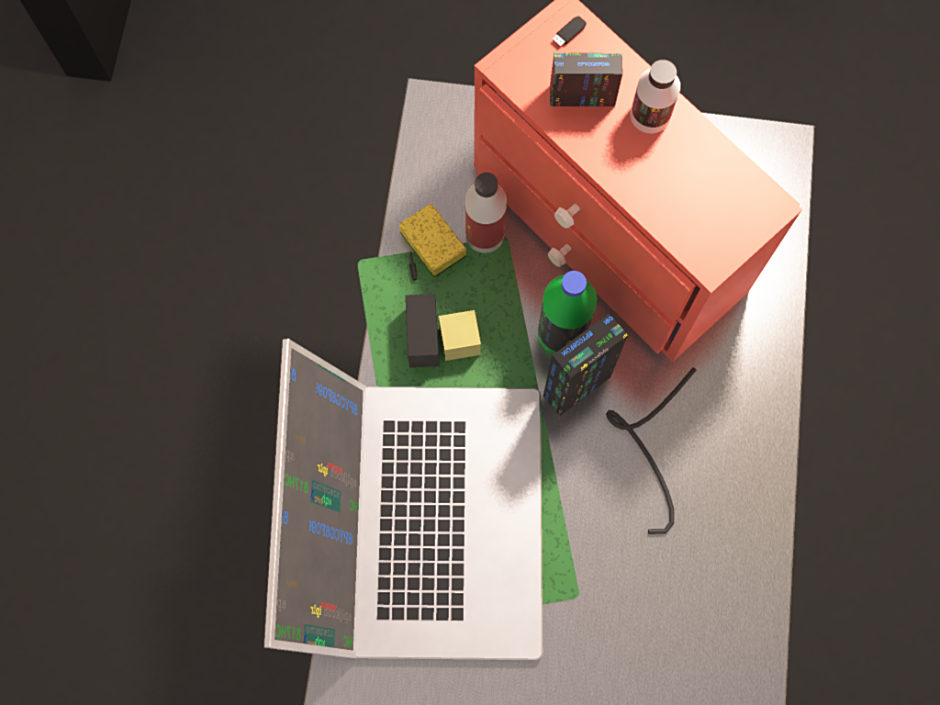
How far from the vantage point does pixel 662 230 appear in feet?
4.611

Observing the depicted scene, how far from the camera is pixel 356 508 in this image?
5.110 ft

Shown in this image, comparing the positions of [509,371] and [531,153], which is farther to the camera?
[509,371]

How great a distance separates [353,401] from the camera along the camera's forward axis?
158.0 centimetres

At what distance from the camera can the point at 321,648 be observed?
1.432 metres

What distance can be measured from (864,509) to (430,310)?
1252 millimetres

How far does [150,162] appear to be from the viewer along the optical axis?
2672mm

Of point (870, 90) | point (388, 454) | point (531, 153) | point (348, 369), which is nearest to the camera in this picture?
point (531, 153)

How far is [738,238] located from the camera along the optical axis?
1.403 metres

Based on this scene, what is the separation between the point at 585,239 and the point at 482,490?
0.359 metres

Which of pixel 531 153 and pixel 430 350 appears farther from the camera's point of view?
pixel 430 350

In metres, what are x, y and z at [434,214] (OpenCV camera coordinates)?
(-0.050, -0.195, 1.678)

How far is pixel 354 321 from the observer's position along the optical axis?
2559mm

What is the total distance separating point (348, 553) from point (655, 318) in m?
0.499

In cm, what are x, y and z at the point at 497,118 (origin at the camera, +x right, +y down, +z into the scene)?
(3.5, -29.4, 149.9)

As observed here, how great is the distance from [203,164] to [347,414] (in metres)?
1.296

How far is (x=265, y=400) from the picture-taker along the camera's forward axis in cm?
250.7

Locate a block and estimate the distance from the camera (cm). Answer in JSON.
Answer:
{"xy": [460, 335], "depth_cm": 160.5}
